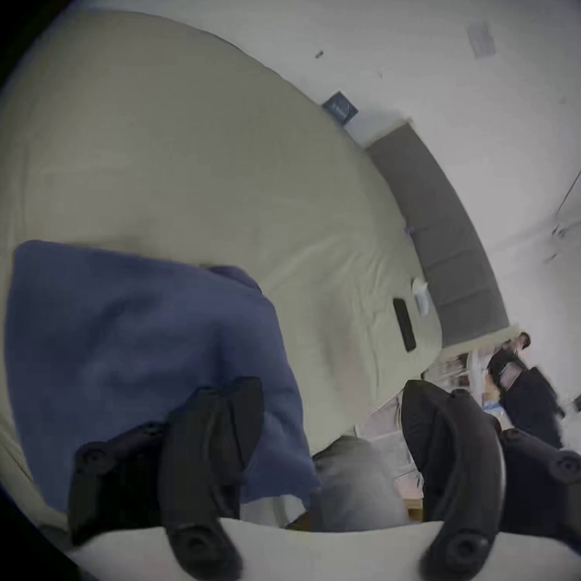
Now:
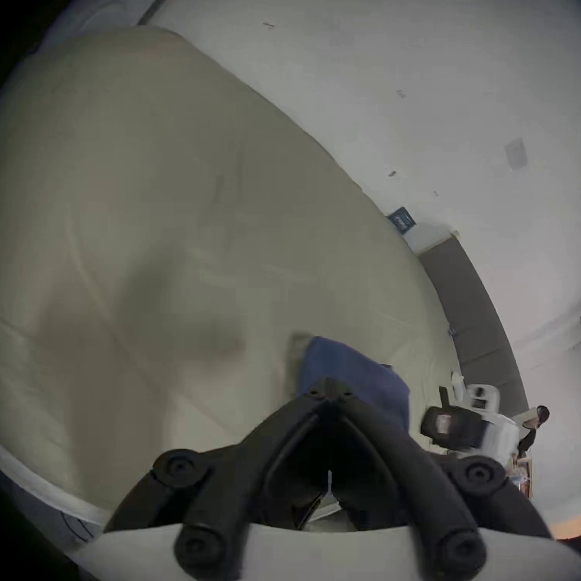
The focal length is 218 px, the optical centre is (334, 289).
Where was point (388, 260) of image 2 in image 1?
[305, 138]
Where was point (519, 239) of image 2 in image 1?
[487, 136]
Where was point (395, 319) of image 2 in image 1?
[304, 205]
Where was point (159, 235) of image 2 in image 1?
out of view
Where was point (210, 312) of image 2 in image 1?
out of view
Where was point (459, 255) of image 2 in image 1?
[416, 146]
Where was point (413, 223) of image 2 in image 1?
[354, 110]
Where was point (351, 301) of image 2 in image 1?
[195, 178]
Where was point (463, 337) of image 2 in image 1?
[424, 236]
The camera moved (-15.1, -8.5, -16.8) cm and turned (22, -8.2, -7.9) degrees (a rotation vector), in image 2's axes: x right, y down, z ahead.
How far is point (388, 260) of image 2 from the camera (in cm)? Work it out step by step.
Match in image 1: (305, 138)
Lens distortion: too large to triangulate
Depth by eye ≈ 77.1 cm
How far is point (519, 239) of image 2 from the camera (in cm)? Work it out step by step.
Match in image 1: (487, 136)
Lens distortion: too large to triangulate
Depth by eye ≈ 141.4 cm
